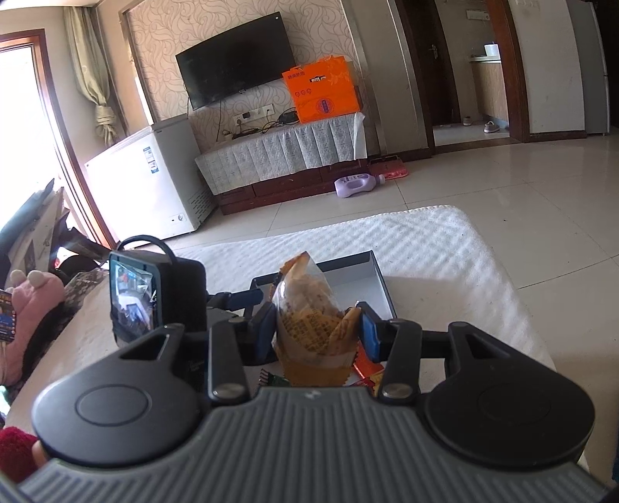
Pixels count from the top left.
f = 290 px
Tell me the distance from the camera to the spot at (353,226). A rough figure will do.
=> It's about 0.5 metres away.
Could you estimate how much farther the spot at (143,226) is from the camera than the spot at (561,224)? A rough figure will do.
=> By about 1.0 metres.
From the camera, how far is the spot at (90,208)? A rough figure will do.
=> That's 2.0 metres.
